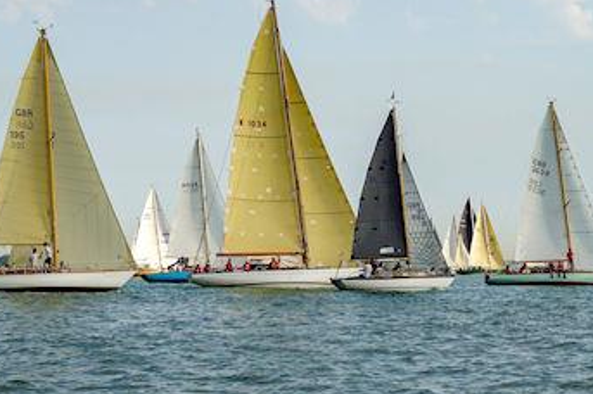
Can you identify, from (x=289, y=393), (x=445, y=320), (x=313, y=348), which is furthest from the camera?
(x=445, y=320)

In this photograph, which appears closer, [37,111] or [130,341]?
[130,341]

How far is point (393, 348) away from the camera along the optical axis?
3630 centimetres

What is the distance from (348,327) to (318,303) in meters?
15.4

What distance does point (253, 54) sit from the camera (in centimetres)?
6614

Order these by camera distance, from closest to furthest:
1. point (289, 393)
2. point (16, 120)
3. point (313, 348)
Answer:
1. point (289, 393)
2. point (313, 348)
3. point (16, 120)

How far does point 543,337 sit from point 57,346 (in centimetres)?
1782

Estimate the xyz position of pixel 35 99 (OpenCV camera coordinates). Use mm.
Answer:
(-14929, -5571, 63327)

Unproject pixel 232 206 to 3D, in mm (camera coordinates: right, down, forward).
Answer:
(-3987, 580, 69564)

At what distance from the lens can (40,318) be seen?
4862 cm

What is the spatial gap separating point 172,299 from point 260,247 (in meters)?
6.49

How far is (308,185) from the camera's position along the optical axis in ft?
231

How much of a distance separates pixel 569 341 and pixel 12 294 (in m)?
37.1

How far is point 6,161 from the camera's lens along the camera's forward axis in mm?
63445

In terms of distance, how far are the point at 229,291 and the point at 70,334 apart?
107ft

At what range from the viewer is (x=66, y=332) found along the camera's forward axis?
41.7m

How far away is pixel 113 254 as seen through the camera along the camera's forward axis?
215 ft

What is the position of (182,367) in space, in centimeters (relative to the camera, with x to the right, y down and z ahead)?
(-308, 458, 3048)

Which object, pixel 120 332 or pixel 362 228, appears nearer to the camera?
pixel 120 332

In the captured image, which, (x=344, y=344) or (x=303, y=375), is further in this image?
(x=344, y=344)

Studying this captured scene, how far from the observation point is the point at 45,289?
65064 millimetres

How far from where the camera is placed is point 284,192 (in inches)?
2755

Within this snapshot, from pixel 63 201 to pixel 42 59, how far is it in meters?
8.26
